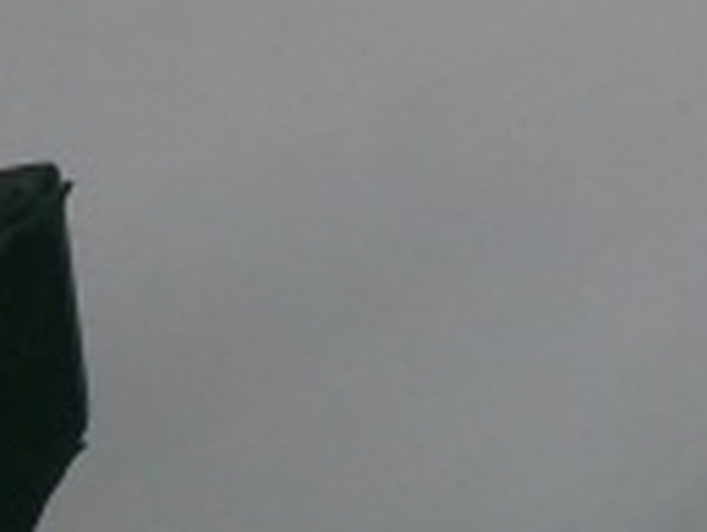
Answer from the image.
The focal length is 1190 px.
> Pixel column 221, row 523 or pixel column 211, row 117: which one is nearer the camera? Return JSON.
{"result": "pixel column 221, row 523"}
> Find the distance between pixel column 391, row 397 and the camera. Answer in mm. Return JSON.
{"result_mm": 174}
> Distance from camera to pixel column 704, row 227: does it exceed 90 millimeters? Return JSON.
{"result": true}
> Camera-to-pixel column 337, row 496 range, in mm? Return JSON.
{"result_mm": 165}
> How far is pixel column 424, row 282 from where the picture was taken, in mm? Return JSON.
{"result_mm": 188}
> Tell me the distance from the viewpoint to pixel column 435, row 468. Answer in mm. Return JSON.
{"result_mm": 166}
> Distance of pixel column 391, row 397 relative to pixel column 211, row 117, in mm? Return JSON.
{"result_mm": 69}
